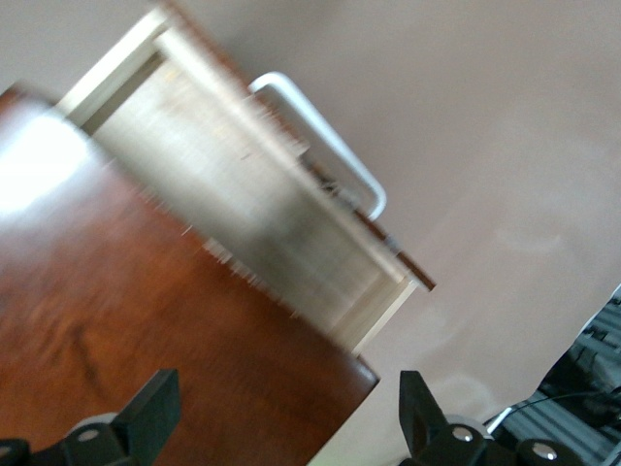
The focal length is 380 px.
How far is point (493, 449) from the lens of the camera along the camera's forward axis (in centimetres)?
10.2

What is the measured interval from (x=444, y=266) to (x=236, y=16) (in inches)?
17.93

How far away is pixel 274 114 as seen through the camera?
28.5cm

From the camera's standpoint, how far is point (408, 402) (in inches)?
5.20

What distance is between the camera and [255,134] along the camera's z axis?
32.6 centimetres

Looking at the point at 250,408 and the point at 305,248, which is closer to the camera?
the point at 250,408

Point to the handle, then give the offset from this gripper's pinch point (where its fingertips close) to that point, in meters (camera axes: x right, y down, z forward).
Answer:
(333, 139), offset (0.029, -0.156, 0.195)

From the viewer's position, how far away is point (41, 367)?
0.818ft

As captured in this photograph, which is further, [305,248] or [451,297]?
[451,297]

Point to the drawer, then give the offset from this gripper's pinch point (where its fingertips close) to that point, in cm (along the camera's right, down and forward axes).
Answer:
(242, 204), offset (-5.8, -9.3, 19.4)

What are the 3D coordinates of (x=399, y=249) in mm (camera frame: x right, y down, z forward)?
(79, 12, 349)

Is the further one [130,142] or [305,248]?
[305,248]

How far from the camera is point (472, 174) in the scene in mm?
577

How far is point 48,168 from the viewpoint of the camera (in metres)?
0.227

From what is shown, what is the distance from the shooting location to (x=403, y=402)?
141 millimetres

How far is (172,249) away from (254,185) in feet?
0.395

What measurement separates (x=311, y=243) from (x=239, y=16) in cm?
27.4

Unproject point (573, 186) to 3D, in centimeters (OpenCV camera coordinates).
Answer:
(45.5, -8.8, 65.1)

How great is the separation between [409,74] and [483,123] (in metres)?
0.146
